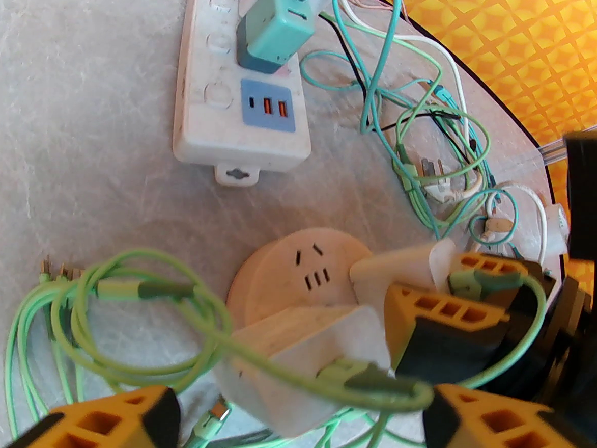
Vertically in the frame, which direction is the white plug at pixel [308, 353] from the socket strip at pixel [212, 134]: down or up?
Options: up | down
Answer: down
Is the straight-line separation between the teal charger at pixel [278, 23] and the gripper's fingertips more than 10 cm?
Options: No | Yes
Answer: Yes
If you use the socket strip as a reference, is the white plug on the left or the right in the photo?
Options: right | left
Answer: right
To get to the round beige socket, does the white plug need to travel up or down in the frame?
Options: up | down
Answer: up
Is your hand currently to the right of the round beige socket?
Options: No | Yes
Answer: No
Would a robot that picked up the white plug and carried it to the round beige socket need to move it farther from the camera or closer to the camera?
Options: farther | closer
Answer: farther
